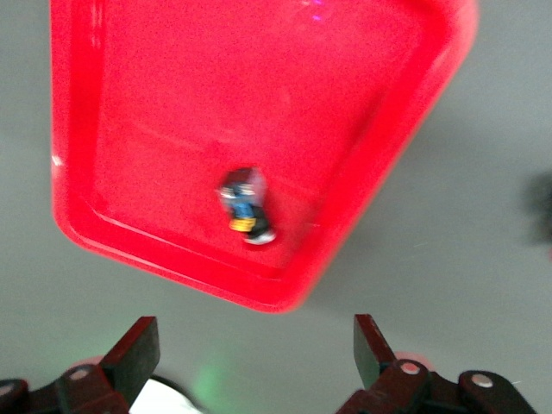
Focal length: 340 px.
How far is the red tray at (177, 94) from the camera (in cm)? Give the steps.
Real span ≈ 29.1 cm
Opposite edges: (52, 156), (398, 156)
Apparent span = 398 - 52 = 346 px
Depth = focal length × real span / apparent span = 340 × 29.1 / 346 = 28.6 cm
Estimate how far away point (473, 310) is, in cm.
37.4
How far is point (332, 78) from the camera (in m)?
0.257
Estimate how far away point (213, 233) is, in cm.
35.7
